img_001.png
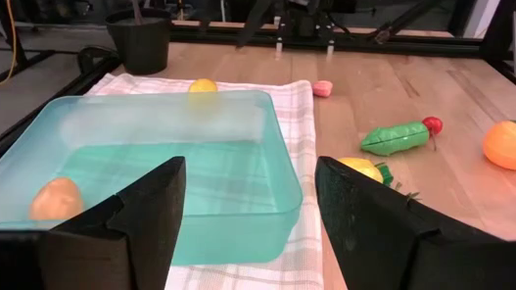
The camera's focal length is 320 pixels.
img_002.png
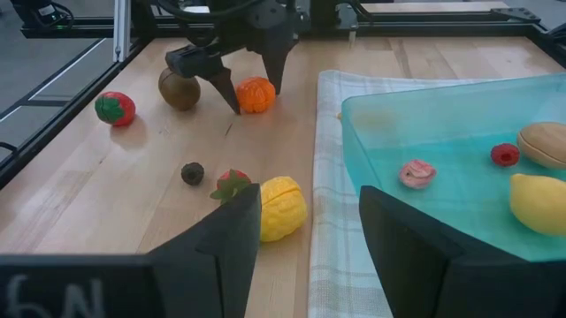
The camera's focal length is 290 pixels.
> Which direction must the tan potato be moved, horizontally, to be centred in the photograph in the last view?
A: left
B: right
A: left
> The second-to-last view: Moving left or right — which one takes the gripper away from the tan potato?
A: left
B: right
B: right
